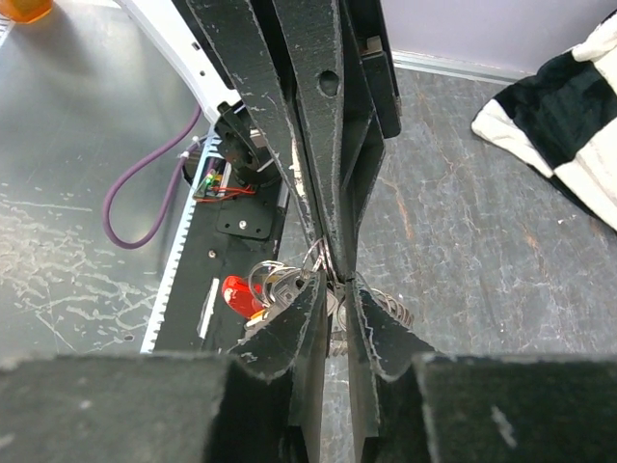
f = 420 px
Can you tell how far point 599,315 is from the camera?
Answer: about 19.8 inches
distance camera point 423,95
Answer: about 25.0 inches
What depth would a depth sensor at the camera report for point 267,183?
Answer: about 21.7 inches
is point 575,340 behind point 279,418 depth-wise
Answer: yes
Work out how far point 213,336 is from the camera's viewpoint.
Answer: about 19.5 inches
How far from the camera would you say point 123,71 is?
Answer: about 25.2 inches
